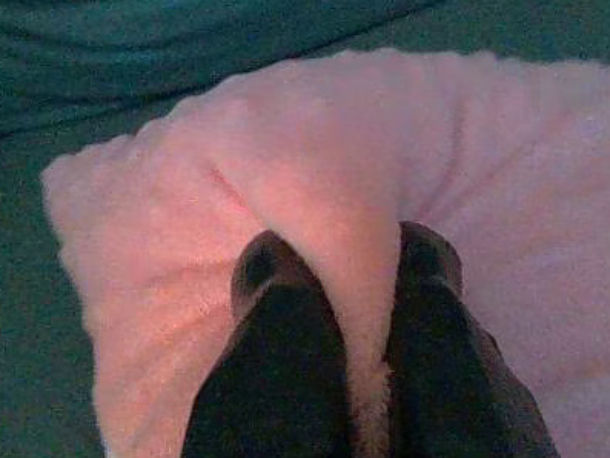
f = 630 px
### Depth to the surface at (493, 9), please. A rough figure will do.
Roughly 43 cm.

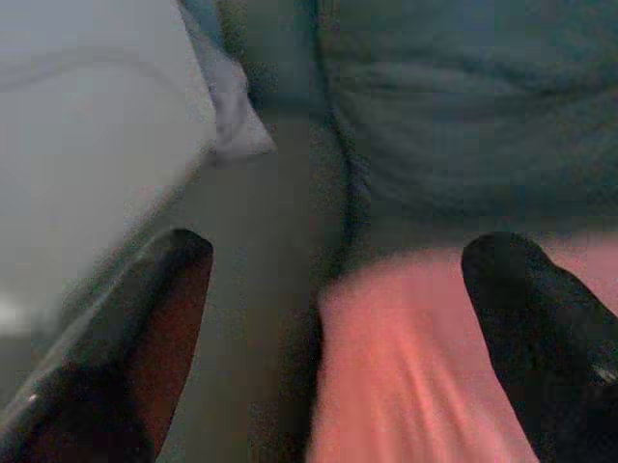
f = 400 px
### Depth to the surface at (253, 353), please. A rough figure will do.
Roughly 26 cm.

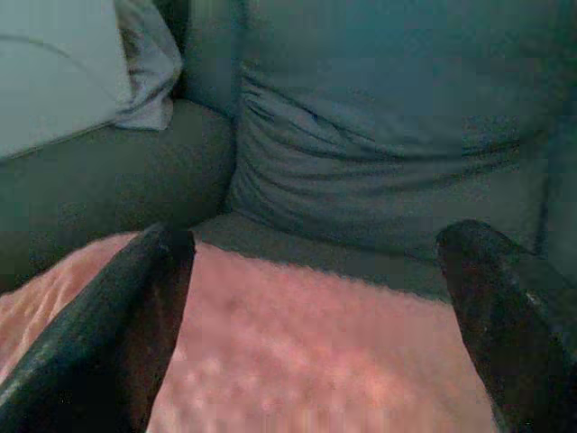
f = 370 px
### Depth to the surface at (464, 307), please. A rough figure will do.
Roughly 9 cm.

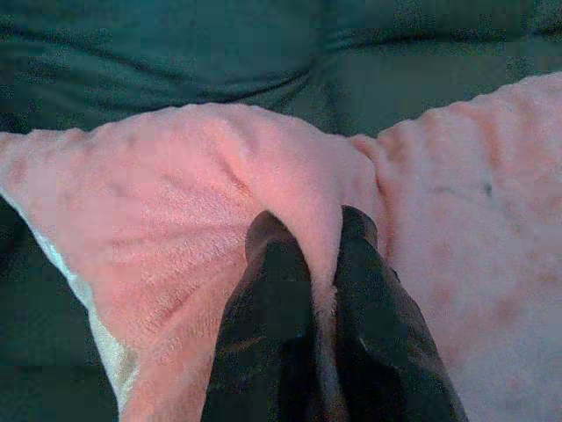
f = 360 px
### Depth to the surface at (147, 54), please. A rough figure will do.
Roughly 46 cm.

